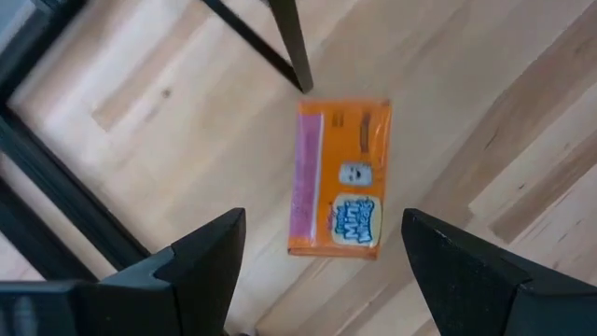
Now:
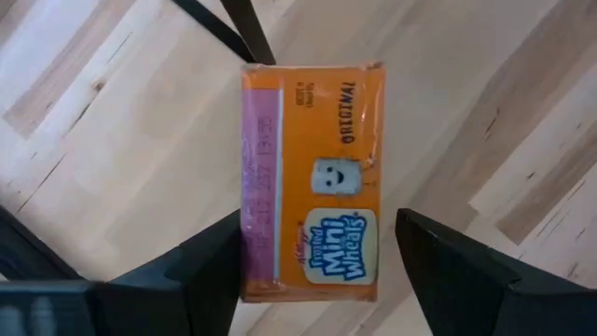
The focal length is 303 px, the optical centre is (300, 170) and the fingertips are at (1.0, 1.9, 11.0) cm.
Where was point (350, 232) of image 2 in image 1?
[363, 210]
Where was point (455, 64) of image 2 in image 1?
[461, 89]
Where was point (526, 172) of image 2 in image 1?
[518, 183]
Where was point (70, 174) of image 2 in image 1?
[141, 162]
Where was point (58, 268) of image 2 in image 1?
[127, 238]
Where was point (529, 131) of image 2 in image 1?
[522, 149]
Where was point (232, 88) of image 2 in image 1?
[277, 100]
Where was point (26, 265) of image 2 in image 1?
[103, 233]
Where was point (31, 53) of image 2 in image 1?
[115, 65]
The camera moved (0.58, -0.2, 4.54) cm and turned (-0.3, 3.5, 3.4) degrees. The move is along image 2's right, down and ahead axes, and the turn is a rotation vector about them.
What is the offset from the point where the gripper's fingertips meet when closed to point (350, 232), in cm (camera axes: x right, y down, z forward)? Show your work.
Match in image 1: (363, 210)
Lens distortion: small
Without the rotation = (363, 210) rotated by (0.3, -3.5, -3.4) degrees = (346, 205)
Disparity in y = 205 - 232 = -27 px
Pixels from centre = 205 - 170 = 35 px
Depth = (focal length * move down - pixels from centre * move ahead) / disparity = (303 * (-0.2) - 35 * 4.54) / (-27) = (-60.6 - 158.9) / (-27) = -219.5 / (-27) = 8.1 cm
Right of the camera = (x - centre x) * depth / focal length = (350 - 300) * 8.1 / 303 = 1.3 cm
Down from the camera = (y - centre y) * depth / focal length = (232 - 170) * 8.1 / 303 = 1.7 cm
Offset = (right, down, depth) - fingertips = (1.3, 1.7, 8.1) - (1.0, 1.9, 11.0) = (0.3, -0.2, -2.9) cm
Would the fingertips close on that exact spot? maybe
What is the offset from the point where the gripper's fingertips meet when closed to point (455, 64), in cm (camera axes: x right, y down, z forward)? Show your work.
Match in image 1: (461, 89)
Lens distortion: small
Without the rotation = (461, 89) rotated by (0.3, -3.5, -3.4) degrees = (433, 81)
Disparity in x = 433 - 455 = -22 px
Pixels from centre = 433 - 300 = 133 px
Depth = (focal length * move right - pixels from centre * move ahead) / disparity = (303 * 0.58 - 133 * 4.54) / (-22) = (175.74 - 603.82) / (-22) = -428.08 / (-22) = 19.5 cm
Right of the camera = (x - centre x) * depth / focal length = (455 - 300) * 19.5 / 303 = 10.0 cm
Down from the camera = (y - centre y) * depth / focal length = (64 - 170) * 19.5 / 303 = -6.8 cm
Offset = (right, down, depth) - fingertips = (10.0, -6.8, 19.5) - (1.0, 1.9, 11.0) = (9.0, -8.7, 8.5) cm
Would the fingertips close on that exact spot? no
